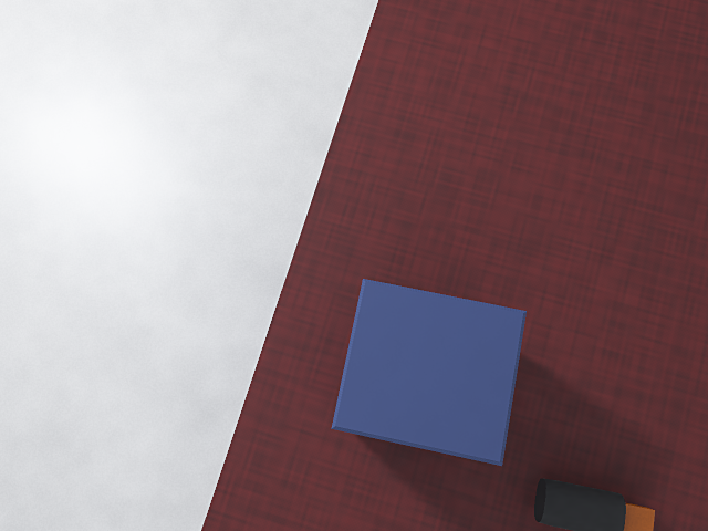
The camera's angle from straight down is 12 deg.
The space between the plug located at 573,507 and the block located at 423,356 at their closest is 3.2 cm.
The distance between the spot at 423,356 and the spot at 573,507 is 10.7 cm.
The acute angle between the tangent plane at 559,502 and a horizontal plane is 3 deg.
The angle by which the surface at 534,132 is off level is 0 deg.
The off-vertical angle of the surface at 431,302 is 90 deg.
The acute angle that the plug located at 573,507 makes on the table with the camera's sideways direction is 11 deg.
